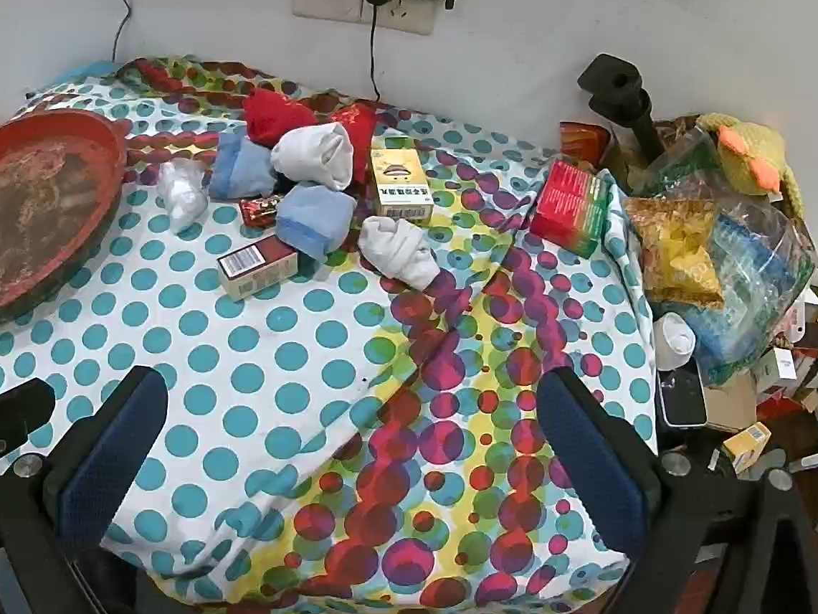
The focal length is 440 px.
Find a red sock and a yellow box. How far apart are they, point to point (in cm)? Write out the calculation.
Red sock: pixel (272, 112), depth ≈ 41.3 cm
Yellow box: pixel (403, 194), depth ≈ 40.7 cm
Gap in the image plane ≈ 15.0 cm
Depth gap = 41.3 - 40.7 = 0.6 cm
Distance = √(gap in the image plane² + depth gap²) = √(15.0² + 0.6²) = 15.0 cm
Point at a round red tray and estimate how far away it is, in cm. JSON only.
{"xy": [16, 210], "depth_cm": 39.5}
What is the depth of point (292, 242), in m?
0.349
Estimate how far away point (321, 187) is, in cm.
38.6
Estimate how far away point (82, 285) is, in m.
0.344
